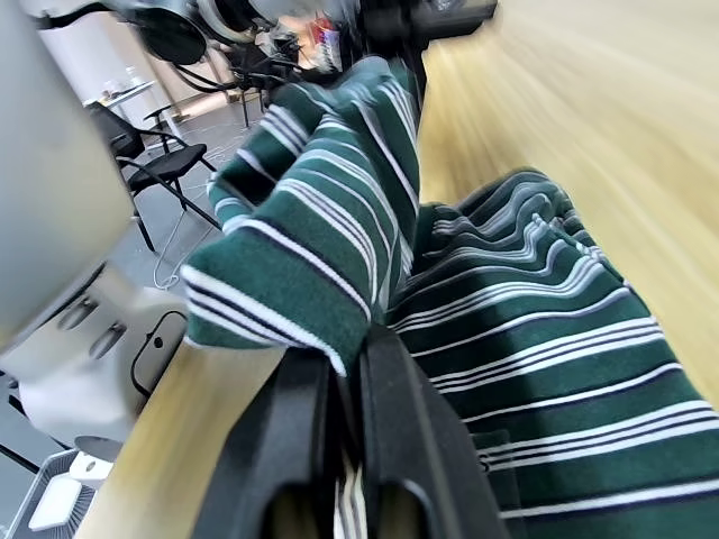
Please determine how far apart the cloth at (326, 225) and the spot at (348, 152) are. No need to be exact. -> The actual distance between the cloth at (326, 225) and the spot at (348, 152) is close to 5 centimeters.
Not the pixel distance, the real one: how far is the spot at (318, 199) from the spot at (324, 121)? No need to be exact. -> Between the spot at (318, 199) and the spot at (324, 121), the distance is 7 centimeters.
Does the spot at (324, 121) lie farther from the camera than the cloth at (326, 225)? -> Yep
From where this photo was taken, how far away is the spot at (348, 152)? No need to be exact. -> Looking through the camera, the spot at (348, 152) is about 12 centimeters away.
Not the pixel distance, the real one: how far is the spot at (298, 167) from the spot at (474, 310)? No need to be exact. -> The straight-line distance between the spot at (298, 167) and the spot at (474, 310) is 12 centimeters.
